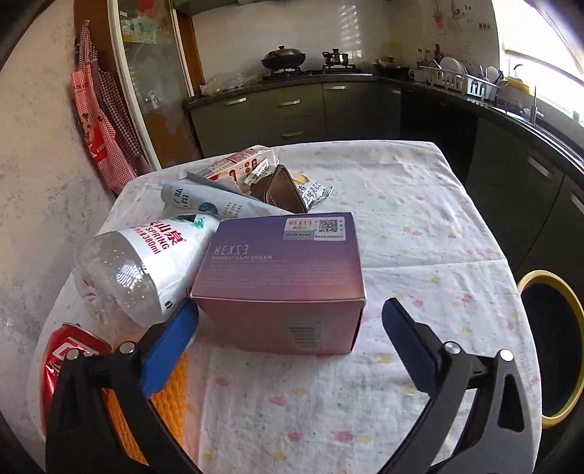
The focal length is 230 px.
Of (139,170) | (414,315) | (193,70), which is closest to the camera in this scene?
(414,315)

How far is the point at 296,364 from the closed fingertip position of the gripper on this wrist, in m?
0.047

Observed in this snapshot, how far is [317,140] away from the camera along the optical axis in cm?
139.5

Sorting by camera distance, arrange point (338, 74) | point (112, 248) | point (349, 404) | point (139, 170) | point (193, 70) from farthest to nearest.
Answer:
point (193, 70) > point (338, 74) > point (139, 170) > point (349, 404) > point (112, 248)

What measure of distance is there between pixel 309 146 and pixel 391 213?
0.572 feet

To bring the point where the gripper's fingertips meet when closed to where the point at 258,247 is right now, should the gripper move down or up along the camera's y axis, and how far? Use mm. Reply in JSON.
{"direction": "up", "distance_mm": 32}

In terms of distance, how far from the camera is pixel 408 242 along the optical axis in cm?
19.2

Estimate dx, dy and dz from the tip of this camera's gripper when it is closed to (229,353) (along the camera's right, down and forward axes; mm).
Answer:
(-44, 47, 13)

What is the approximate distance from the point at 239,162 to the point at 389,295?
21.5 cm

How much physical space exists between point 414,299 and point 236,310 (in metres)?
0.133

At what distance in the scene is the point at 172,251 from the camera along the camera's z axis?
3.90 inches

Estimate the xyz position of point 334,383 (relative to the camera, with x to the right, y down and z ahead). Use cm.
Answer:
(2.9, 9.1, 11.9)

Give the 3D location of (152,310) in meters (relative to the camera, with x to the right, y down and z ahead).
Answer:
(-0.062, 0.033, 0.084)

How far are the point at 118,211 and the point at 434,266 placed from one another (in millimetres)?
484

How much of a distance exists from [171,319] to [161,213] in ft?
0.877

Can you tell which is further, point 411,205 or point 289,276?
point 411,205

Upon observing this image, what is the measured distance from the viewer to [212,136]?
1322 millimetres

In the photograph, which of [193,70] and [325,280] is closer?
[325,280]

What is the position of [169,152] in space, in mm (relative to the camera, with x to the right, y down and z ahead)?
(-631, -459, 1004)

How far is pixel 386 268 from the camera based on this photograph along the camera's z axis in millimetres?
177

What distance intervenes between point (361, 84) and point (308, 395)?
1550 mm

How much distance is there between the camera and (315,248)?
0.100 meters

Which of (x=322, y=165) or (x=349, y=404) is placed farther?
(x=322, y=165)

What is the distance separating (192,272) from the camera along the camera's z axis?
104mm

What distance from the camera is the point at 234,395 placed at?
4.70 inches

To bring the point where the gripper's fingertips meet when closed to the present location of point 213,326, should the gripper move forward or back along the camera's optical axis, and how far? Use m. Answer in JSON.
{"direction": "forward", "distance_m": 0.031}

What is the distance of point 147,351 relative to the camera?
63 millimetres
